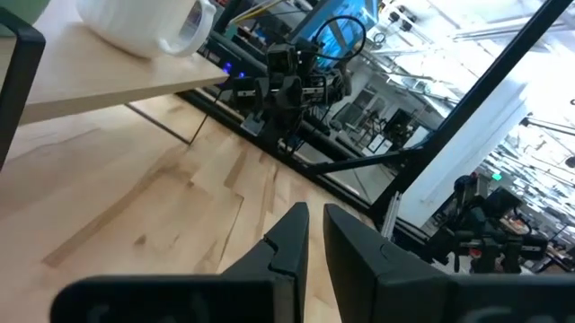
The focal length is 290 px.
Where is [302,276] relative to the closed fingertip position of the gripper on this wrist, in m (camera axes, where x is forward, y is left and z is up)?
(-0.046, 0.007, -0.005)

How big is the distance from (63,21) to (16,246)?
7.88 inches

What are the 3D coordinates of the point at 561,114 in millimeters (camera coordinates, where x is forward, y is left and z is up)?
(3386, -3189, 591)

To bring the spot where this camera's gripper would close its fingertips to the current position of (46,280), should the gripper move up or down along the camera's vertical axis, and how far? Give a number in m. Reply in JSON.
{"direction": "down", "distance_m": 0.054}

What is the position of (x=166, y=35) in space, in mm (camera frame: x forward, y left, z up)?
(289, 123, 129)

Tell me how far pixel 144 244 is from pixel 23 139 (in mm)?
141

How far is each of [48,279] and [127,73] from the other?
0.539ft

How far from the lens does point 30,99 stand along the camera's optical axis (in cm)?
14.3

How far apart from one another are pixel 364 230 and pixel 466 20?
15.798 feet

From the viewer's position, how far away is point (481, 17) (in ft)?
12.329

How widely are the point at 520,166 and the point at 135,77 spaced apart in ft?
15.232

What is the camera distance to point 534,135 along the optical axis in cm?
359.8

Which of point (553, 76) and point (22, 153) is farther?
point (553, 76)

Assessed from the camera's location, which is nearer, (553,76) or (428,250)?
(428,250)

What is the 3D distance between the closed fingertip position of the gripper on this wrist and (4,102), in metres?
0.139

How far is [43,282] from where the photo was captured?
179 millimetres

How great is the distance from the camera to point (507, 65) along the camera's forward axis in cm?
63.7

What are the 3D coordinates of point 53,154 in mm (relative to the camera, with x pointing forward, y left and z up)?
(256, 211, 9)

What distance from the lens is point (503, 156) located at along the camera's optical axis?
12.423 feet

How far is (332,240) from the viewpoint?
8.5 cm

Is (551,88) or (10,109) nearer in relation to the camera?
(10,109)

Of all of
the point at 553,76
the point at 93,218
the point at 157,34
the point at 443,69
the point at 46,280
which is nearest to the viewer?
the point at 46,280

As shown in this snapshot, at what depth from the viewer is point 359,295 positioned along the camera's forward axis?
0.066 meters

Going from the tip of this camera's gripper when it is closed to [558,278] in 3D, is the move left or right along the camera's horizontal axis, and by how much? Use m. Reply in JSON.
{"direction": "right", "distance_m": 0.022}

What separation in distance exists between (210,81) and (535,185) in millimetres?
4556

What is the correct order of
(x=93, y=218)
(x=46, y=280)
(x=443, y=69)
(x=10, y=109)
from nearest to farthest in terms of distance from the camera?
(x=10, y=109)
(x=46, y=280)
(x=93, y=218)
(x=443, y=69)

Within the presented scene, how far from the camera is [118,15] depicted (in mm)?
255
